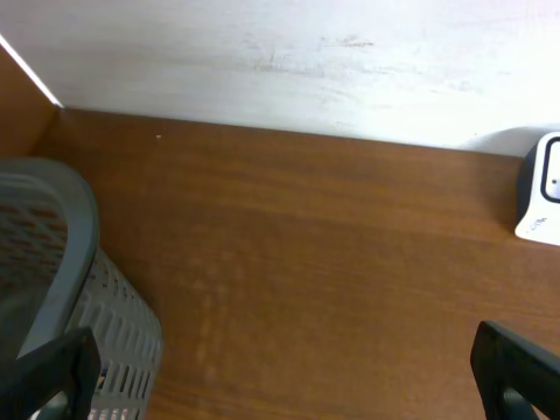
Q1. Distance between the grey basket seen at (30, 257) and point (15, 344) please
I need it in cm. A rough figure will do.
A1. Approximately 13cm

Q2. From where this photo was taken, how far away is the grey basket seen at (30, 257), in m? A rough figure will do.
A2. Approximately 0.41m

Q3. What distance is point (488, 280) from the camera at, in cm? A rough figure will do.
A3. Approximately 48cm

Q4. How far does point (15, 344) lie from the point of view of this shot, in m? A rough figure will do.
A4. Approximately 0.46m

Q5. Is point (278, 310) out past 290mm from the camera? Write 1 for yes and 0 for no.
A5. 1

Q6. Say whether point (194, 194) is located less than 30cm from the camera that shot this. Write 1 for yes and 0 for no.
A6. 0

